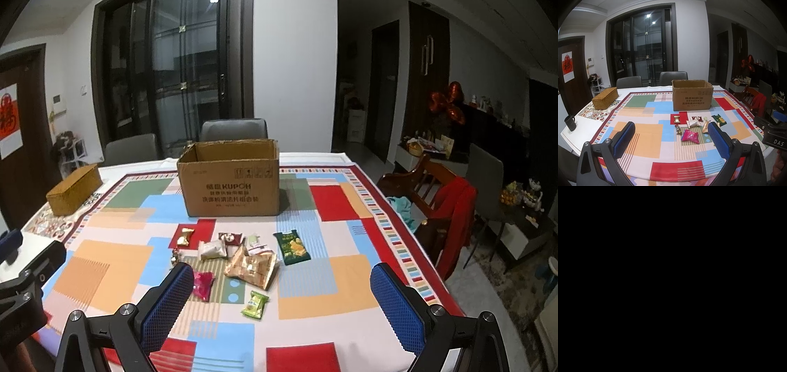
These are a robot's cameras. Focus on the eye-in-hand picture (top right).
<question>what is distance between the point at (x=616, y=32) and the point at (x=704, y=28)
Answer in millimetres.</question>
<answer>About 1952 millimetres.</answer>
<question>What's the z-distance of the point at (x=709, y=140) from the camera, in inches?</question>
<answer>That's 12.5 inches.</answer>
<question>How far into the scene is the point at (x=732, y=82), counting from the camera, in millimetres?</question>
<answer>The depth is 2148 millimetres.</answer>
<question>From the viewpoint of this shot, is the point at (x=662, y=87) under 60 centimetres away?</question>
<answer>No</answer>
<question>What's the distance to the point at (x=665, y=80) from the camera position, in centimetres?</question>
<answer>The camera is 114.8 centimetres from the point at (x=665, y=80).</answer>
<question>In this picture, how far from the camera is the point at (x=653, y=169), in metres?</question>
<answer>About 0.219 metres.</answer>
